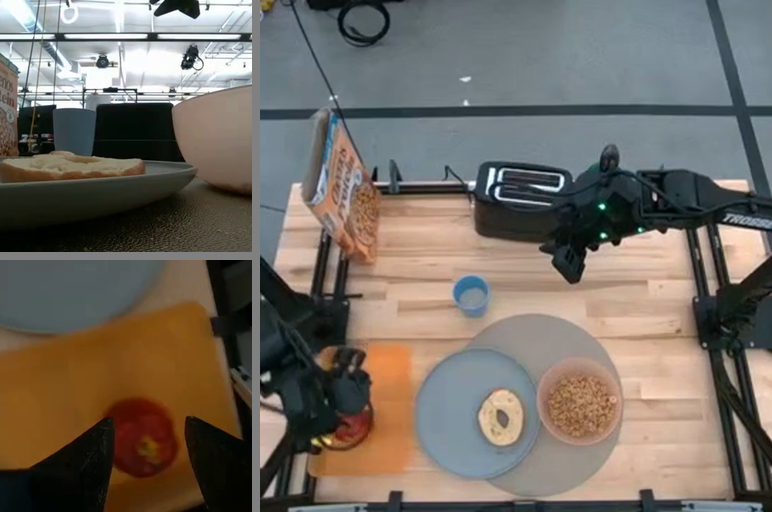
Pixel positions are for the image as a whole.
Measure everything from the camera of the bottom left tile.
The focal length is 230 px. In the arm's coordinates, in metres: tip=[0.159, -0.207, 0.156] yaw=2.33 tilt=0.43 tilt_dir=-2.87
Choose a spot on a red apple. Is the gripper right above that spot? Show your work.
Red apple: pixel (143, 437)
Where the gripper would land: (111, 408)
Error right in the image ≈ 0.020 m
Error up in the image ≈ -0.024 m
Image right, in the arm's axes = (cos(yaw), sin(yaw)) = (cos(2.33), sin(2.33)) = (-0.688, 0.725)
Image up, in the arm's axes = (-sin(yaw), cos(yaw)) = (-0.725, -0.688)
Move = error right * image right + error up * image up = 0.020 * (-0.688, 0.725) + (-0.024) * (-0.725, -0.688) = (0.004, 0.031) m
New position = tip + move = (0.159, -0.207) + (0.004, 0.031) = (0.163, -0.176) m
Length of the move = sqrt(0.004^2 + 0.031^2) = 0.031 m
Lined up (within 0.02 m)? 0.031 >= 0.02, so no
